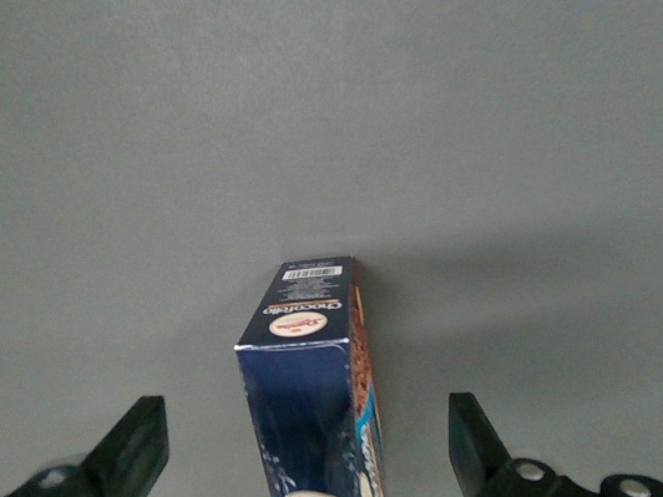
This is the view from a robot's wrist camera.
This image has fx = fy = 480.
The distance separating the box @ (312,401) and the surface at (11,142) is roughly 9.9 inches.
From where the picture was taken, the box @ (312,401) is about 7.5 inches away.
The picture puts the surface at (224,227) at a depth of 11.9 inches.
